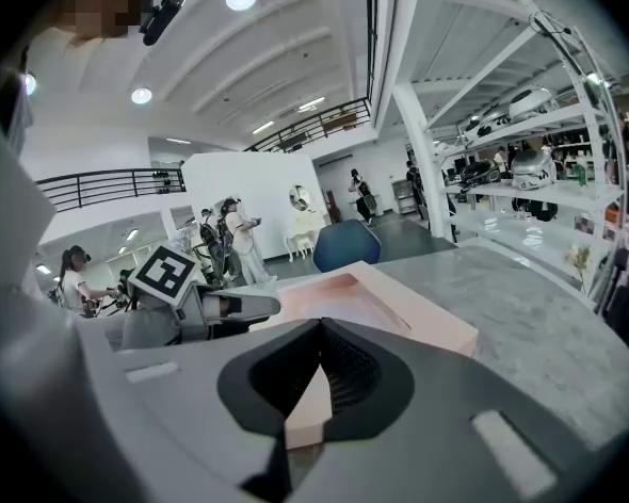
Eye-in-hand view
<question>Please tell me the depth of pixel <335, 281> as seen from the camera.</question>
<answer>0.39 m</answer>
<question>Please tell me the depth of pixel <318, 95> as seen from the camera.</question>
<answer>5.46 m</answer>
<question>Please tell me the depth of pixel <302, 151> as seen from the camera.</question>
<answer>4.31 m</answer>
